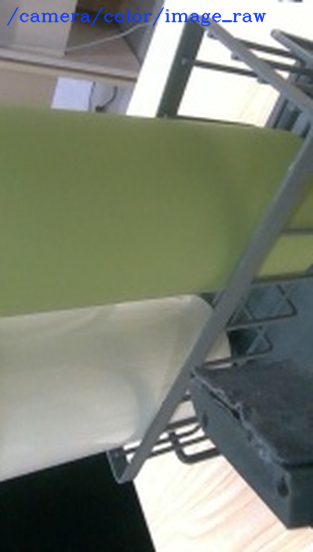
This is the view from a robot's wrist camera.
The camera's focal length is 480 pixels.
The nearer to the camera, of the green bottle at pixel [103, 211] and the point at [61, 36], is the green bottle at pixel [103, 211].
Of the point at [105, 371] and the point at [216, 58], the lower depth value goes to the point at [105, 371].
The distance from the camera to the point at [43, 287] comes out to 148 millimeters.
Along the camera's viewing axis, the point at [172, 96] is 215 millimeters out.
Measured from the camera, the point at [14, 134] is 137 millimeters away.
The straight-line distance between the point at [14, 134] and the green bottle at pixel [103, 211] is 34 millimeters.
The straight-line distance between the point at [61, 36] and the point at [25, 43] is 123 millimeters.
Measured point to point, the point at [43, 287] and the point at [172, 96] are 116 millimeters apart.
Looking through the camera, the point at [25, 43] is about 1561 millimeters away.
